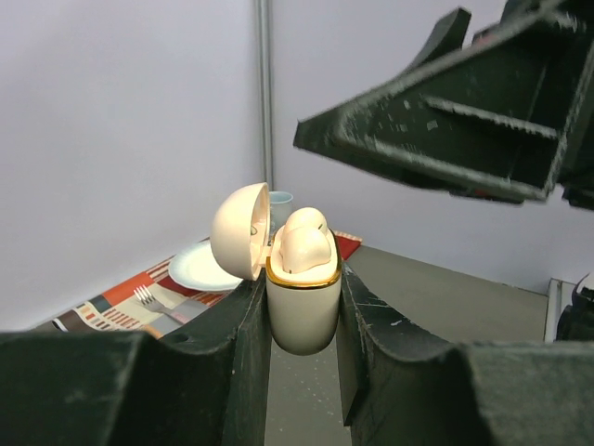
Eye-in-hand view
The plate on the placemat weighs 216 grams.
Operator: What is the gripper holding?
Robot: It is holding a small, rounded white case with its lid open.
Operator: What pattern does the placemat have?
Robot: Multicoloured stripes and blocks
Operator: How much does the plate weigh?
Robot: The plate weighs 216 grams.
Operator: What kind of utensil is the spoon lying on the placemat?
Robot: Fork
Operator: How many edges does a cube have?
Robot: Twelve edges
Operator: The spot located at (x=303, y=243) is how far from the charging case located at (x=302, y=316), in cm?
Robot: 2.1 cm
